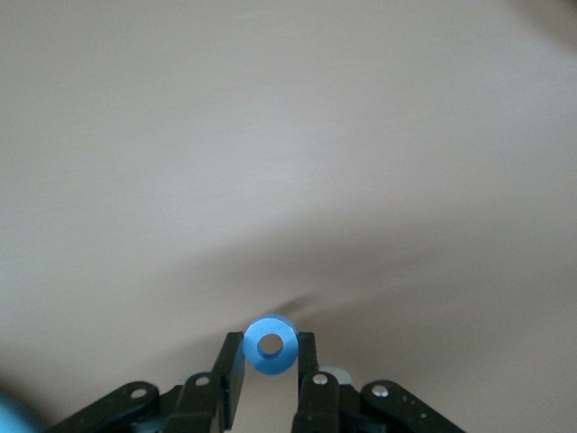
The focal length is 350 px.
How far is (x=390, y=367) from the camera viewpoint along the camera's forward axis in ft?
0.72

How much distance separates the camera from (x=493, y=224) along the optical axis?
21.7cm

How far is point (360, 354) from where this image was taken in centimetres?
21.8

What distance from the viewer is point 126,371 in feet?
0.71

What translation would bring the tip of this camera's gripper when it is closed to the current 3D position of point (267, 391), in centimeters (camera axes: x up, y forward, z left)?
(-4.5, 5.3, 0.5)

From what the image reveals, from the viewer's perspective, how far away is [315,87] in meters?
0.21

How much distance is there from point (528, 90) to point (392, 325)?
0.17 meters

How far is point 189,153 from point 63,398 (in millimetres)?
172

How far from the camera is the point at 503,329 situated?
0.22m

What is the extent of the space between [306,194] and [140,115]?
0.11 m

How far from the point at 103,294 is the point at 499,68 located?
0.28 meters

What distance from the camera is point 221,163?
0.21 meters

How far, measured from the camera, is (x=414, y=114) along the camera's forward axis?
0.704 feet

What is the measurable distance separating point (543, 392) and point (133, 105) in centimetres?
31.3

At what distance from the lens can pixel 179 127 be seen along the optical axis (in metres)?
0.21

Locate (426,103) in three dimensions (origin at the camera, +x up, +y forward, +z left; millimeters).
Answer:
(72, 214, -84)

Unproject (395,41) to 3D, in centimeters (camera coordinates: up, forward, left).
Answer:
(11.0, 21.3, -6.4)

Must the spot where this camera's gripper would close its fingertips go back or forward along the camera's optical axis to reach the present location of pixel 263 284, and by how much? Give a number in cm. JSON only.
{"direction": "forward", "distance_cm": 5.2}

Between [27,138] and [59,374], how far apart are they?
0.15 meters

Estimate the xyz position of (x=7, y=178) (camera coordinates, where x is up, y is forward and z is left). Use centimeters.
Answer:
(2.6, 21.3, 17.4)

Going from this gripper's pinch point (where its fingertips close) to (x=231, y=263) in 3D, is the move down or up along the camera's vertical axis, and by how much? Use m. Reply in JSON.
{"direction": "up", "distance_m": 0.036}

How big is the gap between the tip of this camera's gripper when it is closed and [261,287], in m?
0.06
